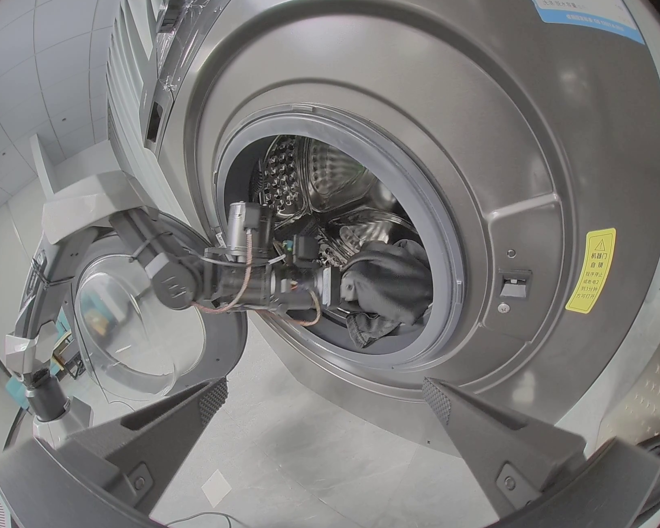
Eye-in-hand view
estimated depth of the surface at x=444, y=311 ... 15.0 centimeters
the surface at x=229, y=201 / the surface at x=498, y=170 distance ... 28.4 centimeters
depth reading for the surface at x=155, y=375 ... 36.1 centimeters
